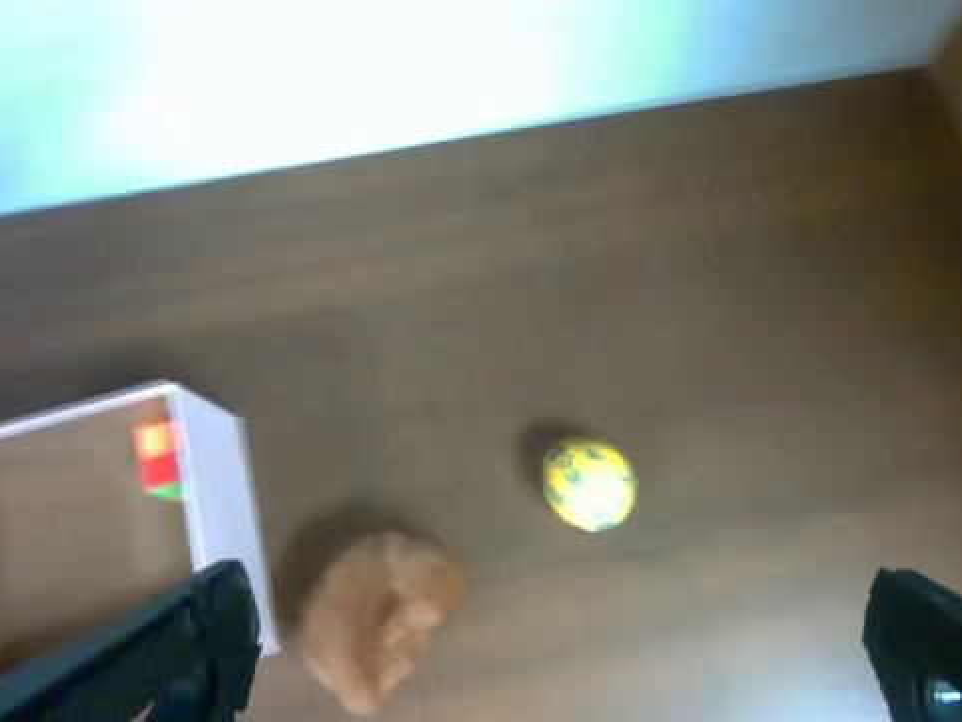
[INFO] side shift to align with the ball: Right 0.013 m.
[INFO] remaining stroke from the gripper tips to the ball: 0.317 m.
